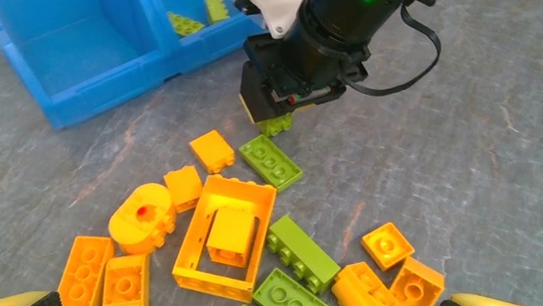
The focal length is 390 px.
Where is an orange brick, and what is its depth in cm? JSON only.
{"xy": [385, 242], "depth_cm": 33.3}
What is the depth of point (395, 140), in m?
0.41
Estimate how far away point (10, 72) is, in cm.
51.3
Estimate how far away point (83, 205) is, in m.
0.38
